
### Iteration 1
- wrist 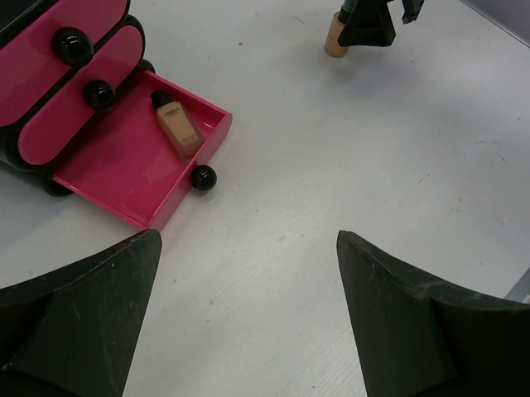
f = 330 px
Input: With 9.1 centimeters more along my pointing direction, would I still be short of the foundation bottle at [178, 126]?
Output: Yes

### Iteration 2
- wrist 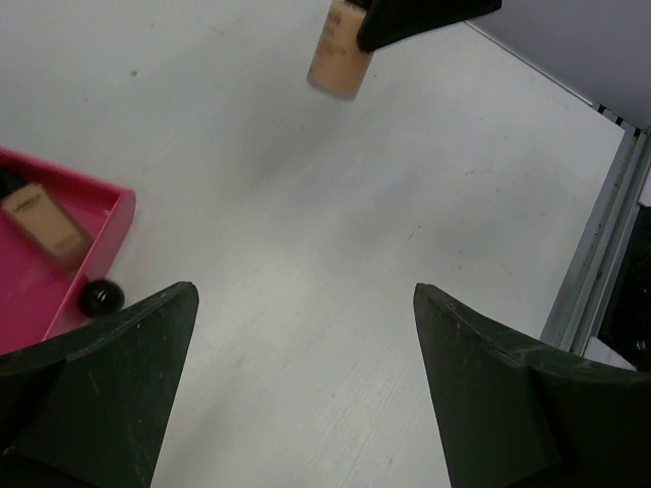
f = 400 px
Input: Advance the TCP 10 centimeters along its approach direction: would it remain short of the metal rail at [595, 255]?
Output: Yes

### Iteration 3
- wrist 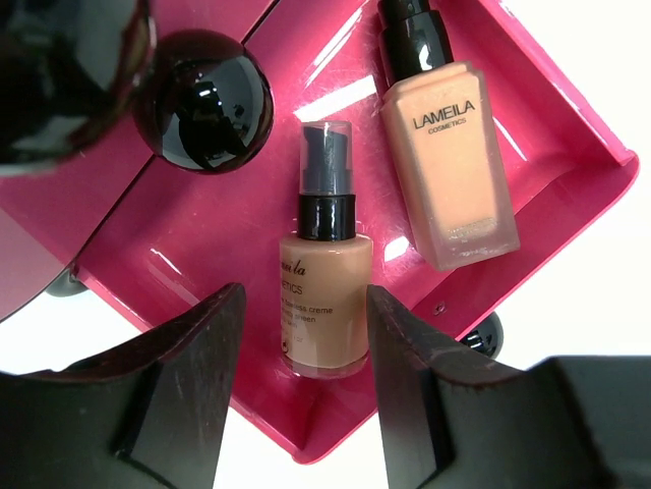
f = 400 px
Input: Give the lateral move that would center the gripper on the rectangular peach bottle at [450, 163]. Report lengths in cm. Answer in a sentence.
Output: It's 5.1 centimeters right.
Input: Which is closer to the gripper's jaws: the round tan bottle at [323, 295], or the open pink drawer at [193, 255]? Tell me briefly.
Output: The nearer one: the round tan bottle.
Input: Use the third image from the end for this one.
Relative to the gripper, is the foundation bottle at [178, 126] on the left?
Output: Yes
